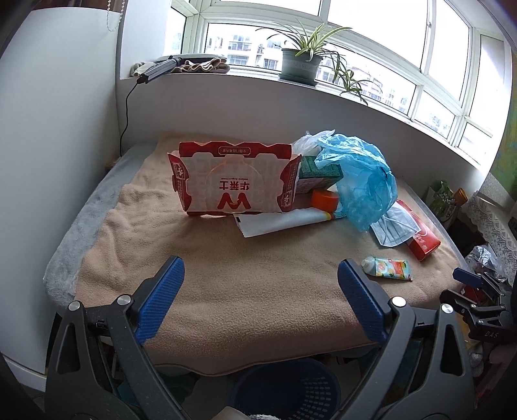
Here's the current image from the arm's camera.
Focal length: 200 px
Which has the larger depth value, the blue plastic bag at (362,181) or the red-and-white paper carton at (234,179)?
the blue plastic bag
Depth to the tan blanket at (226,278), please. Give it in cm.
approx. 20.7 centimeters
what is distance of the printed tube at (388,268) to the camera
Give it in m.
approx. 0.226 meters
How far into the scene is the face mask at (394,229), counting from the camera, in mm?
approx. 289 millimeters
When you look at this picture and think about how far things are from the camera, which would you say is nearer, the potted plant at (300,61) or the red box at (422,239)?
the red box
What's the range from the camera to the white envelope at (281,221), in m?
approx. 0.254 meters
